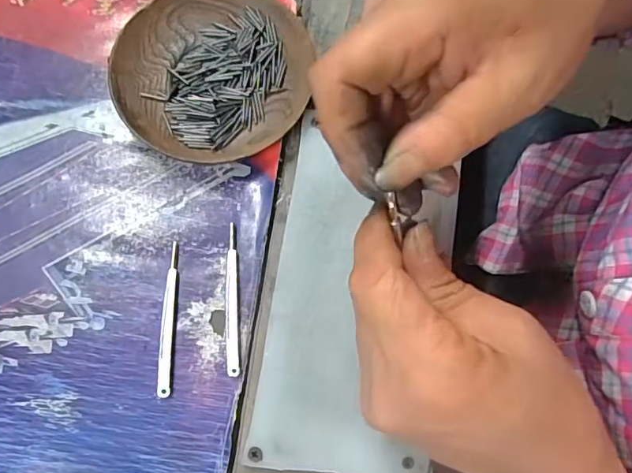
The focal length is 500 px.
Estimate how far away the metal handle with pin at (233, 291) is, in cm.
28.0
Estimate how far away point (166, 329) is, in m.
0.276
